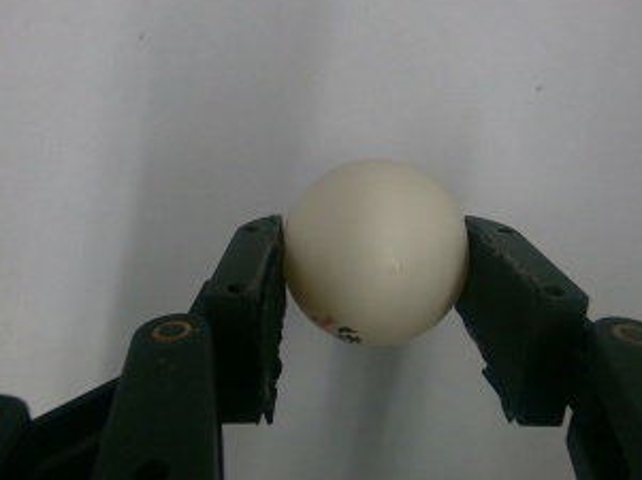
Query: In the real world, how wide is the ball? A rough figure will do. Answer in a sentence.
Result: It's about 0.03 metres across.
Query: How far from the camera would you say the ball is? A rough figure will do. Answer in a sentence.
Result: I'd estimate 0.08 metres.
